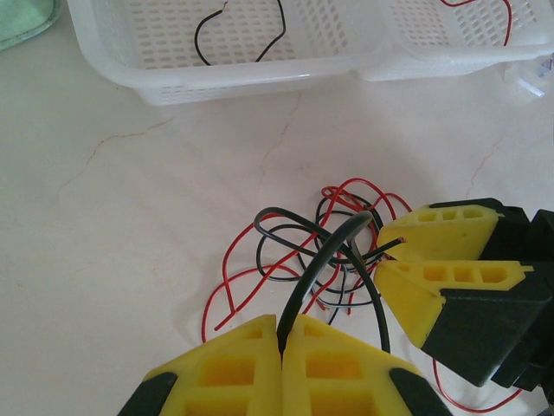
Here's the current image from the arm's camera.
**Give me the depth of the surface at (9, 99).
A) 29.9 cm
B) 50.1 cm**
A)

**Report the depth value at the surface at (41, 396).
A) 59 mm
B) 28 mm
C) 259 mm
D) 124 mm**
C)

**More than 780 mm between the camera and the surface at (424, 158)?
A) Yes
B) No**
B)

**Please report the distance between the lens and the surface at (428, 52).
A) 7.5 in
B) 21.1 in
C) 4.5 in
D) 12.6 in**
D)

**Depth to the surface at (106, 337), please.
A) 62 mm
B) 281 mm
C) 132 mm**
B)

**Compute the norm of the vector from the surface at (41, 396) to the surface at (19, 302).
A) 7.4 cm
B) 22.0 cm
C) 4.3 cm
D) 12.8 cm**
A)

